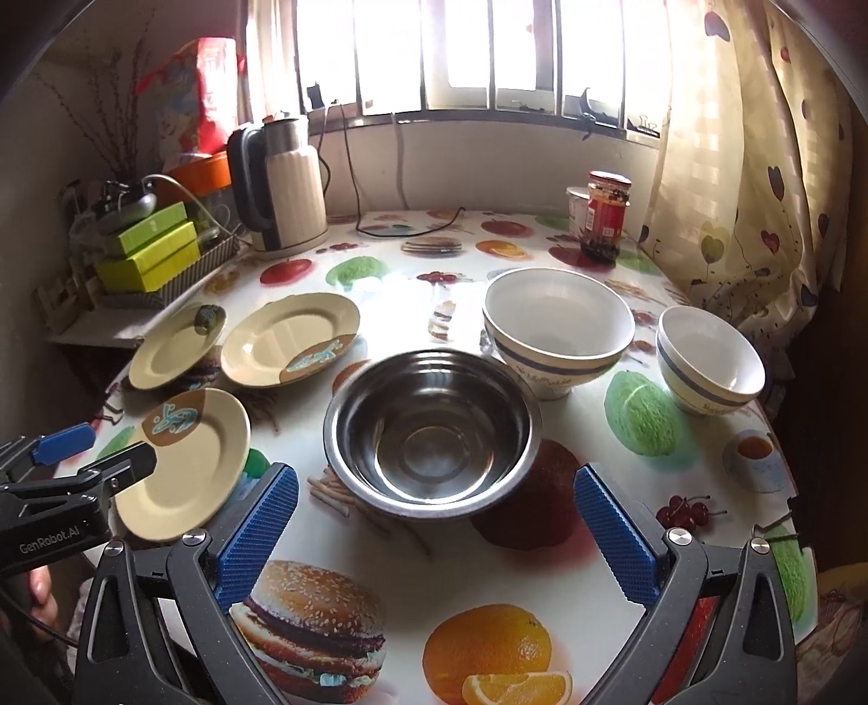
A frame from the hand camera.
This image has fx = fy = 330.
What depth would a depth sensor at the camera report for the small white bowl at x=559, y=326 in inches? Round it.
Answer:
10
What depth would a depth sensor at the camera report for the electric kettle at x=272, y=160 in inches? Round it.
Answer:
15
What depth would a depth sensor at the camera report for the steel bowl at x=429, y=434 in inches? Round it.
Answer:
9
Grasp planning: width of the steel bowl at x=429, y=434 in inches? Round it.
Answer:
5
